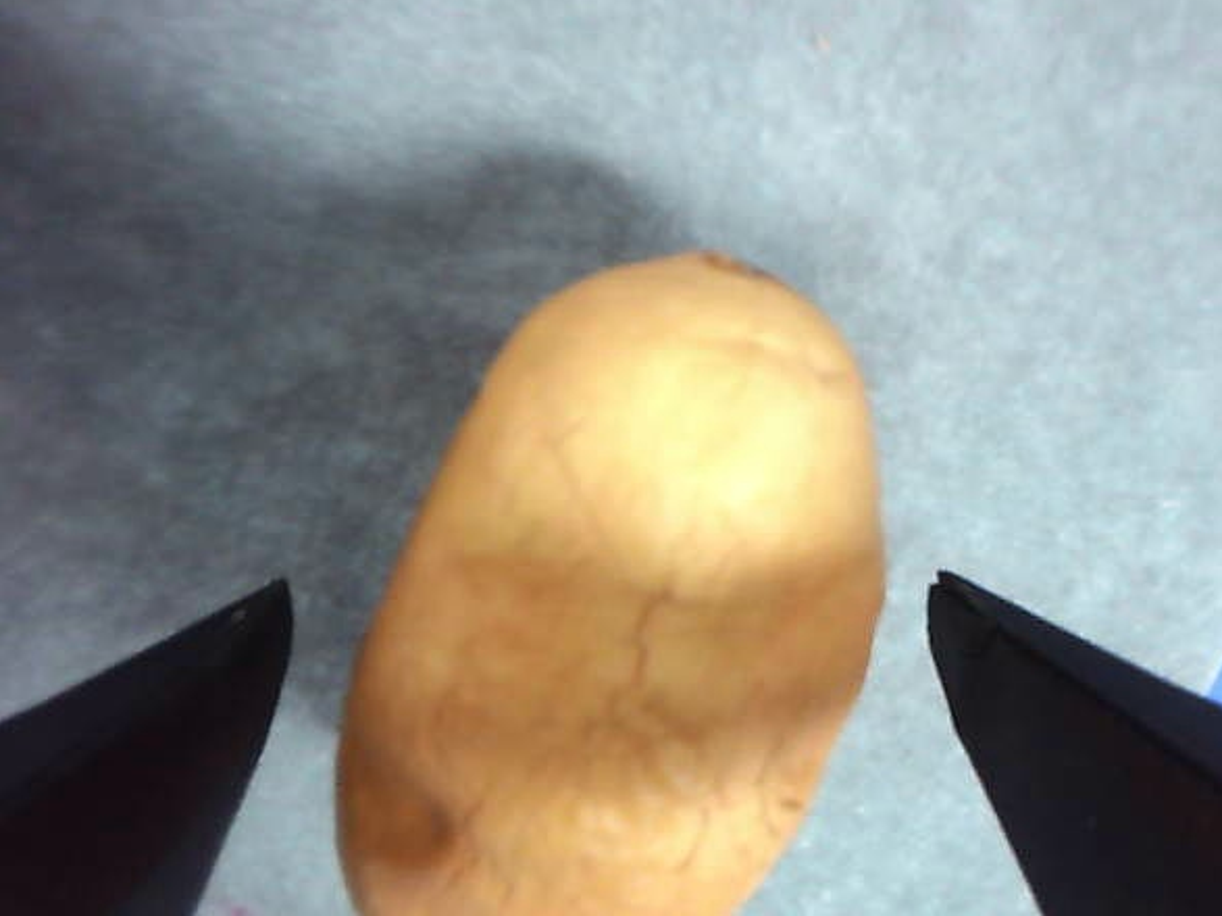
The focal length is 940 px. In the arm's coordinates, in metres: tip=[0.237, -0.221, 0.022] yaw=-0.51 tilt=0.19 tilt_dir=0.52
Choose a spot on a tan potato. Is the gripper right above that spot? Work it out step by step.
Tan potato: pixel (608, 671)
Going straight down, the gripper lands at: (612, 608)
Offset right in the picture: about -0.004 m
Offset up in the picture: about 0.010 m, after correcting for the viewing angle (in raw pixels, the point is below the landing spot)
Picture right, in the arm's axes = (cos(yaw), sin(yaw)) = (cos(-0.51), sin(-0.51)) = (0.873, -0.488)
Picture up, in the arm's axes = (-sin(yaw), cos(yaw)) = (0.488, 0.873)
Move = offset right * picture right + offset up * picture up = -0.004 * (0.873, -0.488) + 0.010 * (0.488, 0.873) = (0.001, 0.011) m
New position = tip + move = (0.237, -0.221) + (0.001, 0.011) = (0.238, -0.210) m
Distance to move = sqrt(0.001^2 + 0.011^2) = 0.011 m
Lined up (within 0.02 m)? 0.011 < 0.02, so yes
